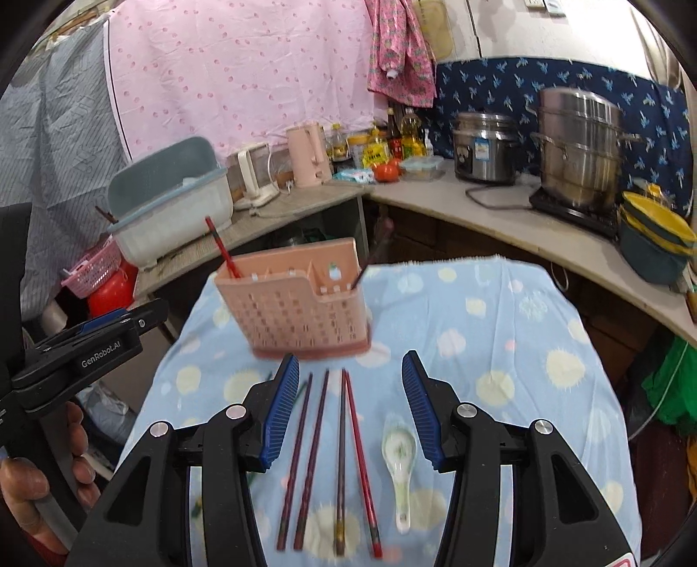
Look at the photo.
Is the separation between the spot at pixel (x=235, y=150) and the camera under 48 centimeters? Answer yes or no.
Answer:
No
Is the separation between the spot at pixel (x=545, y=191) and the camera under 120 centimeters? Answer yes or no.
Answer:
Yes
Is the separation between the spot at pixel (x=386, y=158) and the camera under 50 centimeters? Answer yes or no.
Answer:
No
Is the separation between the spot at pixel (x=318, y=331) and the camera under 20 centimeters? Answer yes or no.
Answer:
No
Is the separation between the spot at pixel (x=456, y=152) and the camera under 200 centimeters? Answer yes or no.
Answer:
Yes
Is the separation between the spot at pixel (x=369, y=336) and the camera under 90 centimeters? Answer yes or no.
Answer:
Yes
